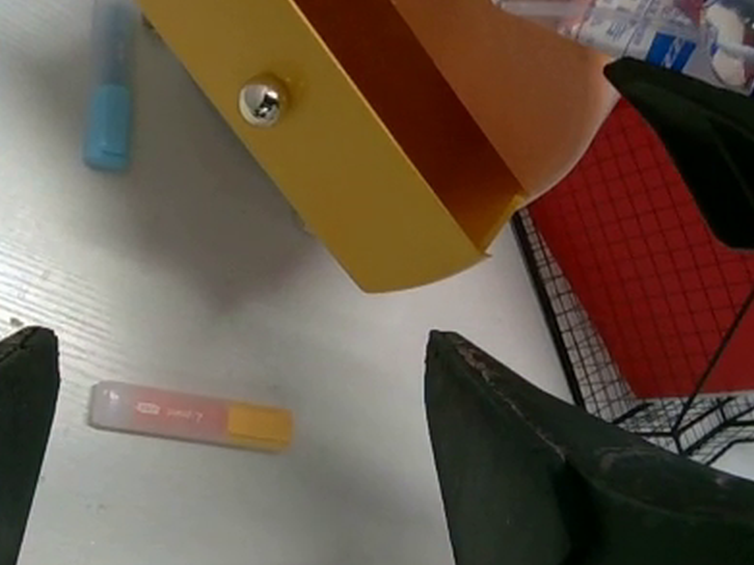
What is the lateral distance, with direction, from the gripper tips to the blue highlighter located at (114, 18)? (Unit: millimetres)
86 mm left, approximately.

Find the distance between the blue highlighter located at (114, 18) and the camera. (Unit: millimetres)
Roughly 447 mm from the viewpoint.

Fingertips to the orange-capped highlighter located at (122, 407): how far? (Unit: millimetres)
It's 264 mm.

